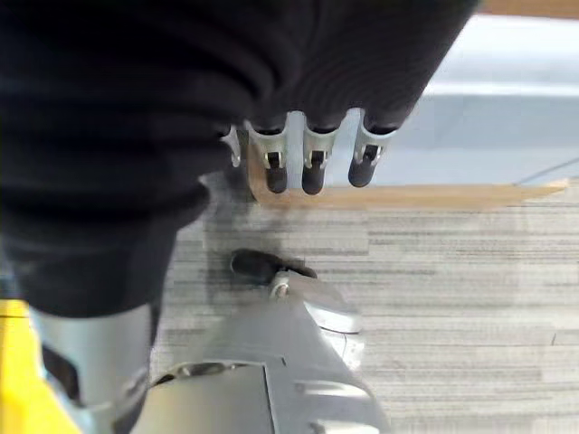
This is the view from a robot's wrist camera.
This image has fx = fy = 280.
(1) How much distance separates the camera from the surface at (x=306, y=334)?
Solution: 22.5 cm from the camera.
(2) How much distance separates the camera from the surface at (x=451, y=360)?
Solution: 62.7 cm from the camera.
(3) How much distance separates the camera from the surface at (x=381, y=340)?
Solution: 63.6 cm from the camera.
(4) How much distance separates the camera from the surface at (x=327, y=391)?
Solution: 14.9 cm from the camera.
